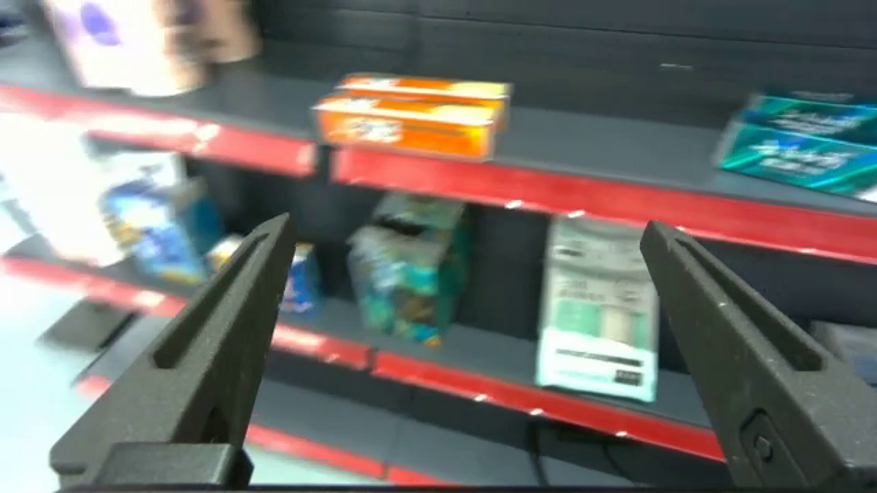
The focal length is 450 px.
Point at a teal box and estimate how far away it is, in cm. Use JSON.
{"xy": [162, 219], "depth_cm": 74.7}
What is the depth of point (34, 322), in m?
1.384
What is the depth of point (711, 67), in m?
0.611
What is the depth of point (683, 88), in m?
0.598
